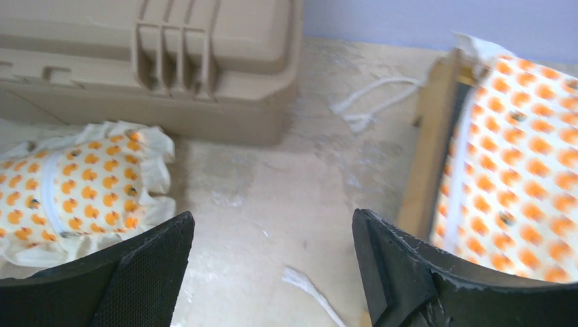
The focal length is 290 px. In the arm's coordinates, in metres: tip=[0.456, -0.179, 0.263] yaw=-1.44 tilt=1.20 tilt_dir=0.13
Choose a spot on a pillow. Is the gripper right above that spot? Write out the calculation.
Pillow: pixel (81, 187)
Where the gripper would land: (284, 251)
Error right in the image ~ -0.236 m
Error up in the image ~ 0.063 m
Image right, in the arm's axes = (cos(yaw), sin(yaw)) = (cos(-1.44), sin(-1.44)) = (0.130, -0.991)
Image up, in the arm's axes = (-sin(yaw), cos(yaw)) = (0.991, 0.130)
Move = error right * image right + error up * image up = -0.236 * (0.130, -0.991) + 0.063 * (0.991, 0.130) = (0.032, 0.242) m
Target = tip + move = (0.456, -0.179) + (0.032, 0.242) = (0.488, 0.063) m
Length of the move = sqrt(0.032**2 + 0.242**2) = 0.244 m
Lined up (within 0.02 m)? 0.244 >= 0.02, so no
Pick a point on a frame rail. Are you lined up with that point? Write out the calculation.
Frame rail: pixel (426, 136)
Where the gripper would land: (284, 251)
Error right in the image ~ 0.160 m
Error up in the image ~ 0.118 m
Image right, in the arm's axes = (cos(yaw), sin(yaw)) = (cos(-1.44), sin(-1.44)) = (0.130, -0.991)
Image up, in the arm's axes = (-sin(yaw), cos(yaw)) = (0.991, 0.130)
Move = error right * image right + error up * image up = 0.160 * (0.130, -0.991) + 0.118 * (0.991, 0.130) = (0.138, -0.143) m
Target = tip + move = (0.456, -0.179) + (0.138, -0.143) = (0.594, -0.322) m
Length of the move = sqrt(0.138**2 + (-0.143)**2) = 0.199 m
Lined up (within 0.02 m)? 0.199 >= 0.02, so no
